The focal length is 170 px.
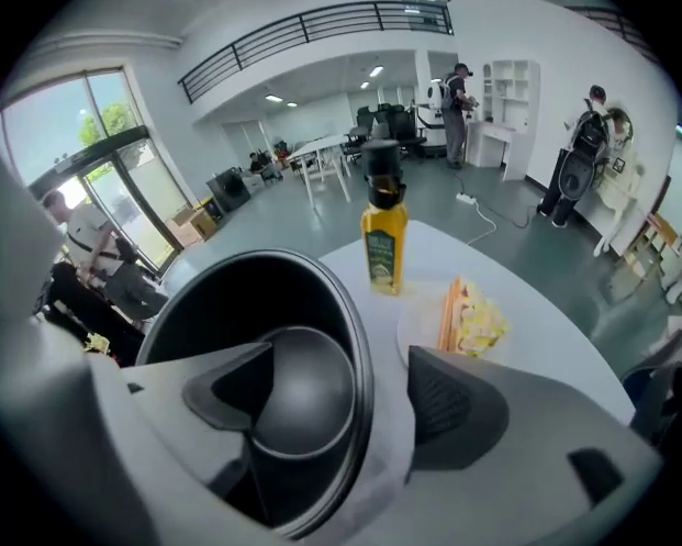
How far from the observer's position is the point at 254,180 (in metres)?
3.914

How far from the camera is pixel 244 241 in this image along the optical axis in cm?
208.1

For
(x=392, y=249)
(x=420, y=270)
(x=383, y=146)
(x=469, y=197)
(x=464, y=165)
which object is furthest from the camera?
(x=464, y=165)

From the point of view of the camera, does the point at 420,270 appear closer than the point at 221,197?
Yes

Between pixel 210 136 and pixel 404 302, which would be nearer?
pixel 404 302

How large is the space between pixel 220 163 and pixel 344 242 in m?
4.810

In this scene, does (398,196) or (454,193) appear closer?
(398,196)

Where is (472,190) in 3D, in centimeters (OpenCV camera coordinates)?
(166.8, -102.9, 162.3)

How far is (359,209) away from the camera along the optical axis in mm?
1839

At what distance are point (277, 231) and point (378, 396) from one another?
7.002ft

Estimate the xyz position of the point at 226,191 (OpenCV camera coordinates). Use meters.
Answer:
(-2.525, -1.774, 2.996)

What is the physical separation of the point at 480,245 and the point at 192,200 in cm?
497.0

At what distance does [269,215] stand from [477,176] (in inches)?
129.58

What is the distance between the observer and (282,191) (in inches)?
123.51

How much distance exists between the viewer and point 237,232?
235.1cm

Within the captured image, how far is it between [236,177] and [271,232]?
8.227ft

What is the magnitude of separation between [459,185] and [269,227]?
264.8 cm

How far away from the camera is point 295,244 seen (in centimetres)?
169.8

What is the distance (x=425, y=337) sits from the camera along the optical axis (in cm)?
19.6

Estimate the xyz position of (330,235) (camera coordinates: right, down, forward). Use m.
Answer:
(-0.113, -0.381, 1.657)

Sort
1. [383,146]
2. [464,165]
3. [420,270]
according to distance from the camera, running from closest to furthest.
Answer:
[383,146], [420,270], [464,165]

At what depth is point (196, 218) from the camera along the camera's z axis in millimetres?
2336

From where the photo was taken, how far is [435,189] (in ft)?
5.878
